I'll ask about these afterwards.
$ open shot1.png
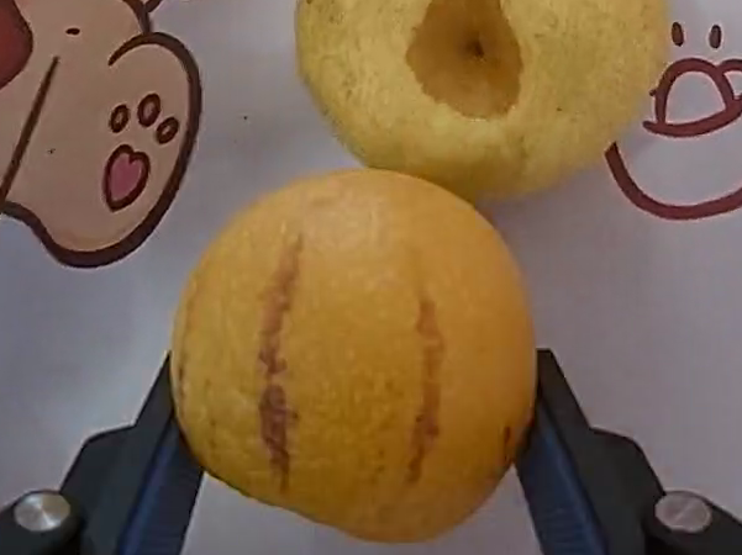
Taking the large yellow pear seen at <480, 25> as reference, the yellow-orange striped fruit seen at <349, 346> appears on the left side in the photo.
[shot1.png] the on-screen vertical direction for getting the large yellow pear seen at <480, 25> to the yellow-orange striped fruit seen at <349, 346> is down
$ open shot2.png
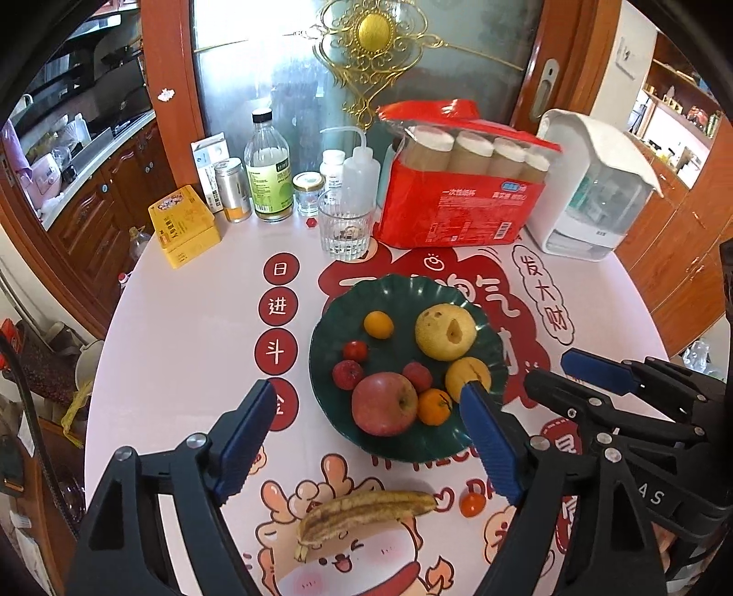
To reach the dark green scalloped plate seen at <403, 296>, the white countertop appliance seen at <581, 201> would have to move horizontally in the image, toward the left.
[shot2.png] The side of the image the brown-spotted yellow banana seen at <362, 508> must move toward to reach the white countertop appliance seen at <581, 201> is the right.
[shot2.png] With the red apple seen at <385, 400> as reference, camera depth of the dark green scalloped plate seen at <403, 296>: farther.
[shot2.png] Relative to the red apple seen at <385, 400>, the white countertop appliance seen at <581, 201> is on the right in the image.
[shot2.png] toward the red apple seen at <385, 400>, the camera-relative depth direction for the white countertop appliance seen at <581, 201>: closer
